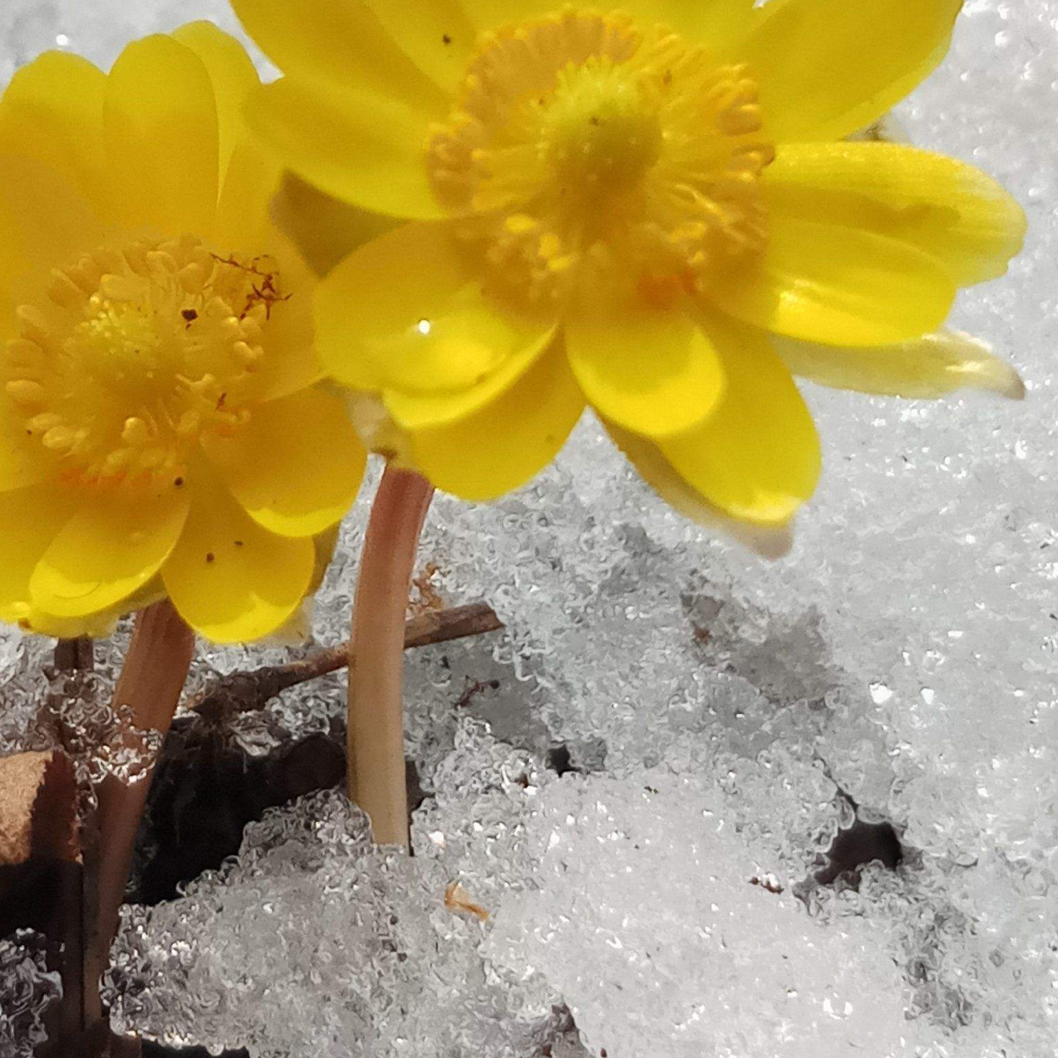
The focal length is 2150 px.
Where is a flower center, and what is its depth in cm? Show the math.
Pixel: (603, 157)
Edges: (432, 138), (760, 173)
Span in the image = √((760 - 432)² + (173 - 138)²) = 330 px
Actual span ≈ 1.4 cm
Depth = focal length · actual span / span in the image = 2150 · 1.4 / 330 = 9.1 cm
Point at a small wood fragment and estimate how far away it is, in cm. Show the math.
Pixel: (331, 661)
Edges: (186, 706), (491, 609)
Span in the image = √((491 - 186)² + (706 - 609)²) = 320 px
Actual span ≈ 1.7 cm
Depth = focal length · actual span / span in the image = 2150 · 1.7 / 320 = 11.4 cm
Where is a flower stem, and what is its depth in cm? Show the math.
Pixel: (129, 798)
Edges: (87, 1016), (167, 602)
Span in the image = √((167 - 87)² + (1016 - 602)²) = 422 px
Actual span ≈ 2.0 cm
Depth = focal length · actual span / span in the image = 2150 · 2.0 / 422 = 10.2 cm
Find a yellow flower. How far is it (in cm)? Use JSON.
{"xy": [617, 158], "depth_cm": 9.2}
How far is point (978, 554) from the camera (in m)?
0.123
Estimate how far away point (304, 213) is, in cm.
9.2
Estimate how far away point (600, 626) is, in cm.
12.2
